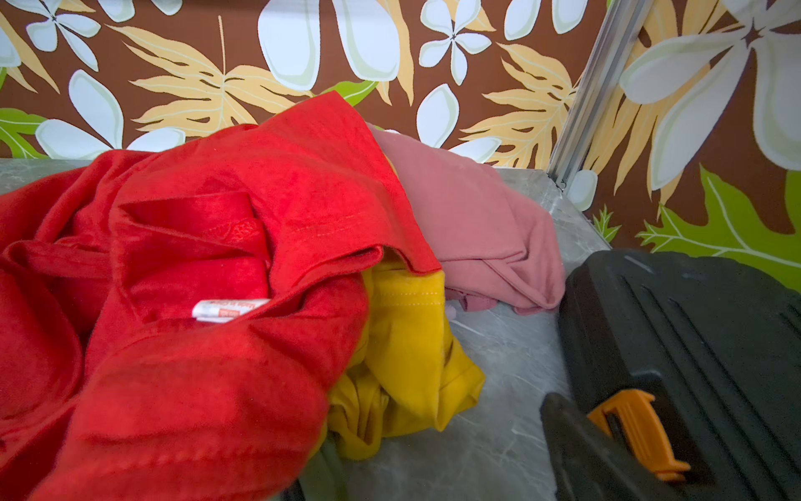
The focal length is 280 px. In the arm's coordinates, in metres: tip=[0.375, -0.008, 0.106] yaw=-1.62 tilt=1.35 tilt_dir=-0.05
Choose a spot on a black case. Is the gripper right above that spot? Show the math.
Black case: at (682, 327)
Where the gripper would land: (391, 492)
Gap right in the image ~ 0.164 m
Gap up in the image ~ 0.056 m
Image right, in the arm's axes = (cos(yaw), sin(yaw)) = (cos(-1.62), sin(-1.62)) = (-0.049, -0.999)
Image up, in the arm's axes = (-sin(yaw), cos(yaw)) = (0.999, -0.049)
Move = gap right * image right + gap up * image up = 0.164 * (-0.049, -0.999) + 0.056 * (0.999, -0.049) = (0.048, -0.167) m
New position = tip + move = (0.375, -0.008) + (0.048, -0.167) = (0.423, -0.175) m
Distance to move = sqrt(0.048**2 + (-0.167)**2) = 0.174 m
Lined up (within 0.02 m)? 0.174 >= 0.02, so no
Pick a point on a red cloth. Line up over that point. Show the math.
Red cloth: at (121, 261)
Where the gripper would land: (391, 492)
Gap right in the image ~ -0.119 m
Gap up in the image ~ 0.049 m
Image right, in the arm's axes = (cos(yaw), sin(yaw)) = (cos(-1.62), sin(-1.62)) = (-0.049, -0.999)
Image up, in the arm's axes = (-sin(yaw), cos(yaw)) = (0.999, -0.049)
Move = gap right * image right + gap up * image up = -0.119 * (-0.049, -0.999) + 0.049 * (0.999, -0.049) = (0.055, 0.116) m
New position = tip + move = (0.375, -0.008) + (0.055, 0.116) = (0.430, 0.108) m
Distance to move = sqrt(0.055**2 + 0.116**2) = 0.128 m
Lined up to begin with (within 0.02 m)? 0.128 >= 0.02, so no
